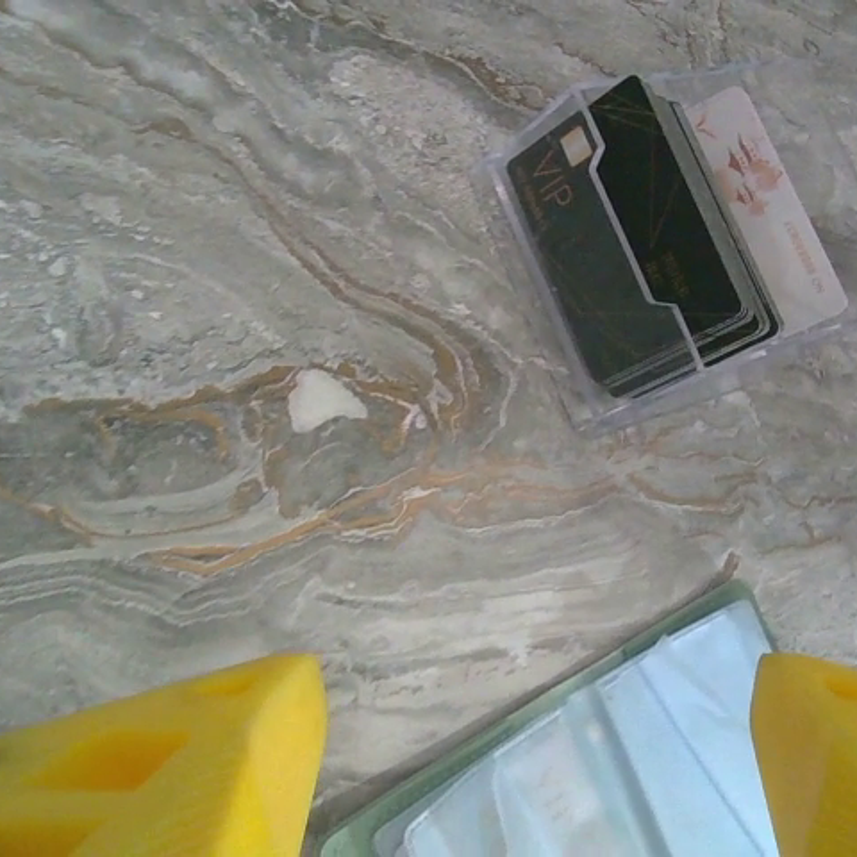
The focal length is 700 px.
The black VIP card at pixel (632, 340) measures 57 mm across.
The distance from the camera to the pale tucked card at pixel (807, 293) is 234 mm.
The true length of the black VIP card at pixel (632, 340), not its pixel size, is 94 mm.
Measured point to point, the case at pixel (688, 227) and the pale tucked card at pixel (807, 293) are 51 mm apart.
